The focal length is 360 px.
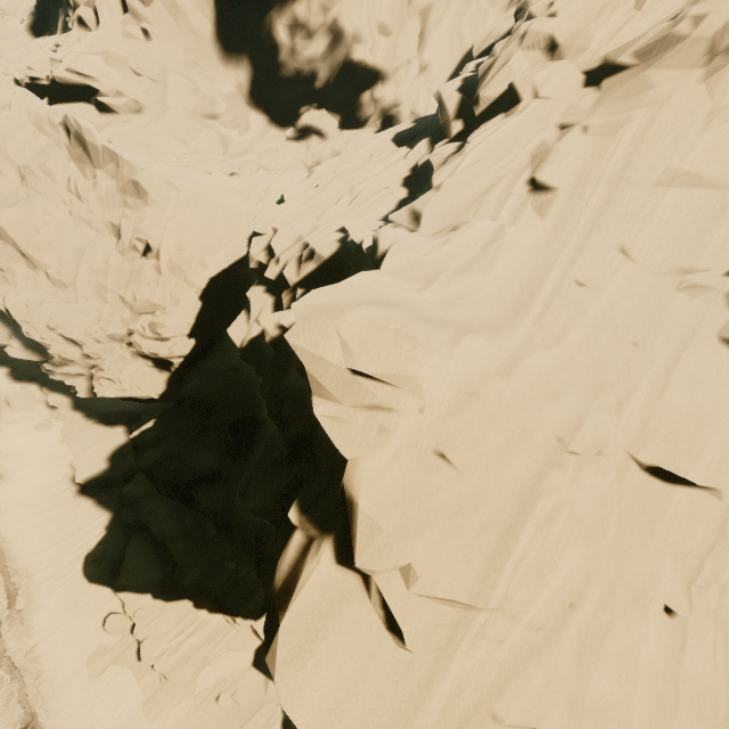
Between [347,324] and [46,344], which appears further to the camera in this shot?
[46,344]

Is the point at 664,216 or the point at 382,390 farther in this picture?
the point at 664,216

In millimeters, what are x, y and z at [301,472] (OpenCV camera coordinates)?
(-1249, 2126, 7199)

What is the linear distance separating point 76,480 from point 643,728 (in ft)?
88.3

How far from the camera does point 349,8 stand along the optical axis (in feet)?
71.4

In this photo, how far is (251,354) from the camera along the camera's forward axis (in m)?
11.9

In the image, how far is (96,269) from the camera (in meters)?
20.1

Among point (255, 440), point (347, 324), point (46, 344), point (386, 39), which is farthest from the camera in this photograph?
point (386, 39)

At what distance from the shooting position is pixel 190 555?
19.9 metres

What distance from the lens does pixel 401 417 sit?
228 inches

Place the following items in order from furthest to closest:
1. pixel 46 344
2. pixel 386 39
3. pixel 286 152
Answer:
pixel 286 152 → pixel 386 39 → pixel 46 344

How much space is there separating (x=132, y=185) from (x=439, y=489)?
21374 mm

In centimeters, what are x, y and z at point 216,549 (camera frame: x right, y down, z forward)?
(-815, 1023, 2014)

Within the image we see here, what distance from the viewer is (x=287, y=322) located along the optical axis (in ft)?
25.8

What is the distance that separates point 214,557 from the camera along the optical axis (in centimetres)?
1975

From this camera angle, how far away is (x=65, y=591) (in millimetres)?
18656

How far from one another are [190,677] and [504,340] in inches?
839

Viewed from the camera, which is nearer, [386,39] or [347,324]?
[347,324]

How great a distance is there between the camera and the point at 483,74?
14.7 metres

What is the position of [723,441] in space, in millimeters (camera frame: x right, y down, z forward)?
(8211, 1757, 8328)

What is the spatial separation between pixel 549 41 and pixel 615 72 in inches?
164

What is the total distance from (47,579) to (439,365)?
24.6 meters

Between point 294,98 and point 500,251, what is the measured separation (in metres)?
26.5
